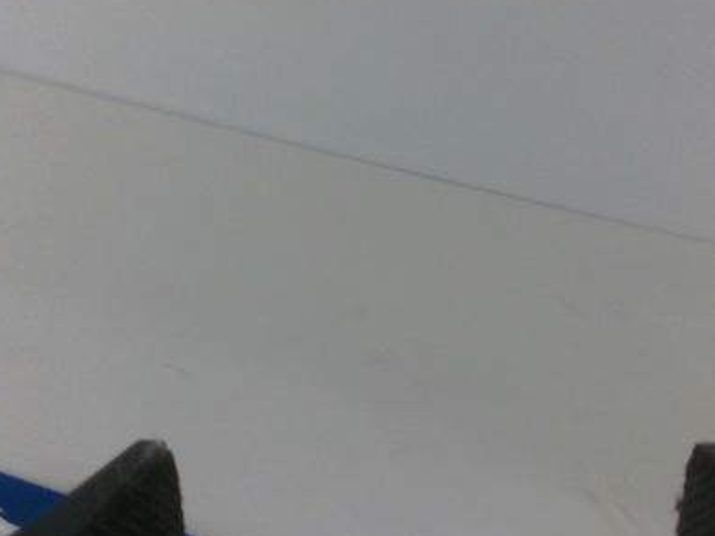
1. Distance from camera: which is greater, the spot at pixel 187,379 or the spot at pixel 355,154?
The farther one is the spot at pixel 355,154.
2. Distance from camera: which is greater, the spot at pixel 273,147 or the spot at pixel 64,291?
The farther one is the spot at pixel 273,147.
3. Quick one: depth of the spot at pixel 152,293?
It's roughly 49.2 cm from the lens.
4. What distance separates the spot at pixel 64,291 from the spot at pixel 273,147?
Best guess: 18.8 cm.
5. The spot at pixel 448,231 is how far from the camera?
54.9 cm or so.
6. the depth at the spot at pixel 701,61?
Looks like 47.9 cm.
